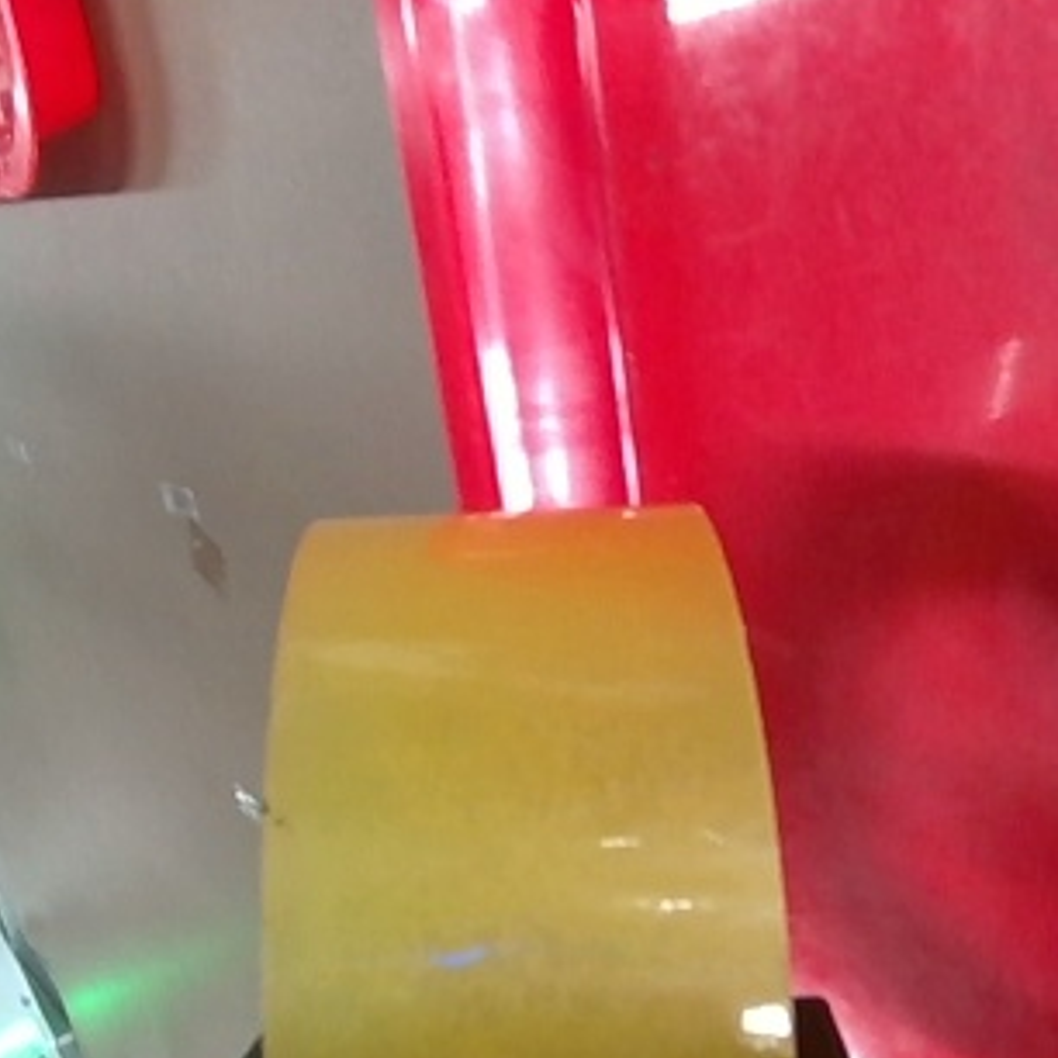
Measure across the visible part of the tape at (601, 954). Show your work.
True span: about 4.6 cm
Edge pixels: (268, 969), (783, 946)
Apparent span = sqrt((783 - 268)^2 + (969 - 946)^2) = 516 px
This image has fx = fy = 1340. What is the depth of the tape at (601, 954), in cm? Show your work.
Depth = focal length * true span / apparent span = 1340 * 4.6 / 516 = 11.9 cm
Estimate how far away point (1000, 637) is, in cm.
21.1
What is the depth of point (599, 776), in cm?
12.6
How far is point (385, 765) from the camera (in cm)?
12.7
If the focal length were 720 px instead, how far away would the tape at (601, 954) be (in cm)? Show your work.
Depth = focal length * true span / apparent span = 720 * 4.6 / 516 = 6.4 cm
